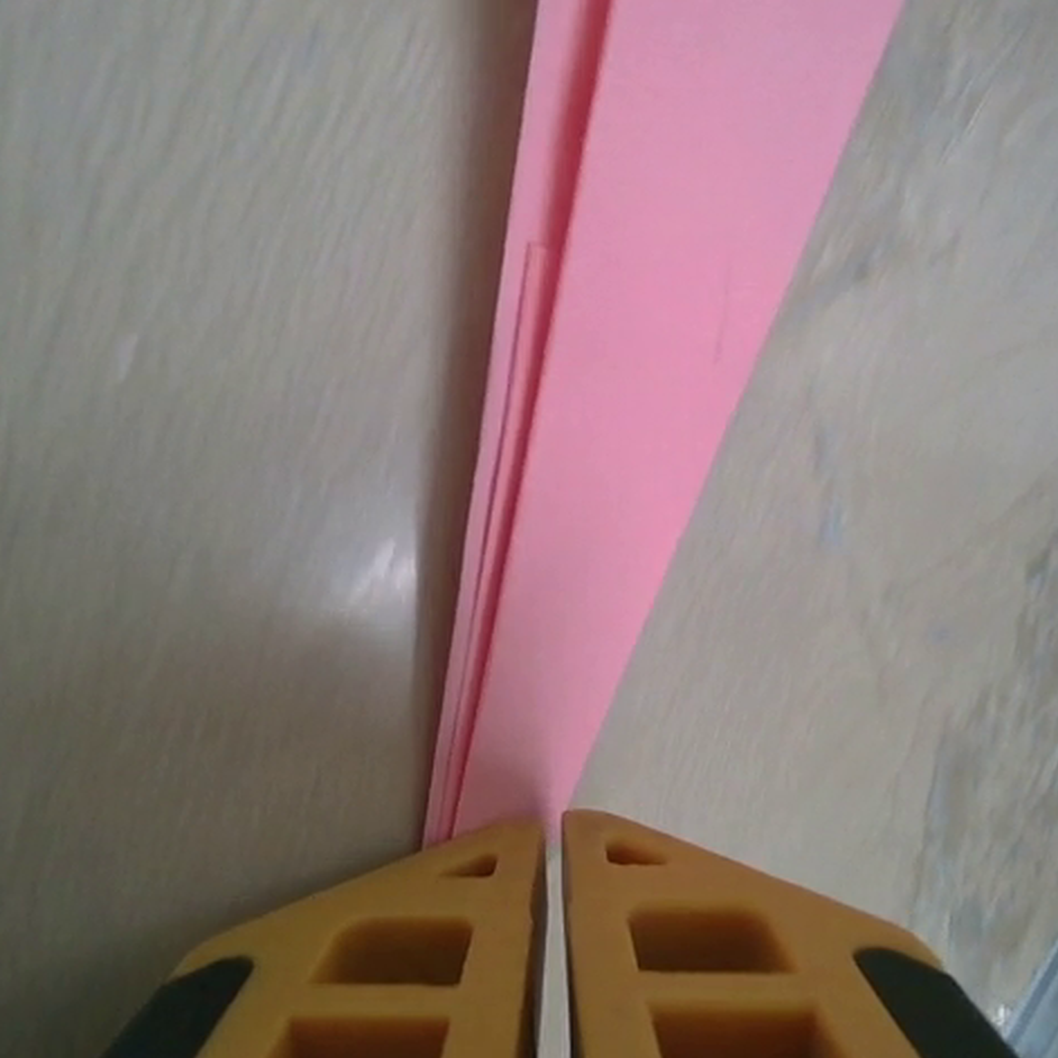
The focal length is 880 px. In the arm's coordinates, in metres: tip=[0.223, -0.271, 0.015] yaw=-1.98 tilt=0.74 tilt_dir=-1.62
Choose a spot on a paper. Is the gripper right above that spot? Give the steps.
Paper: at (688, 120)
Where the gripper would land: (533, 844)
Offset right in the image ≈ 0.011 m
Offset up in the image ≈ 0.073 m
Image right, in the arm's axes = (cos(yaw), sin(yaw)) = (cos(-1.98), sin(-1.98)) = (-0.398, -0.917)
Image up, in the arm's axes = (-sin(yaw), cos(yaw)) = (0.917, -0.398)
Move = offset right * image right + offset up * image up = 0.011 * (-0.398, -0.917) + 0.073 * (0.917, -0.398) = (0.063, -0.039) m
Target = tip + move = (0.223, -0.271) + (0.063, -0.039) = (0.286, -0.310) m
Length of the move = sqrt(0.063^2 + (-0.039)^2) = 0.074 m
Lined up (within 0.02 m)? 0.074 >= 0.02, so no
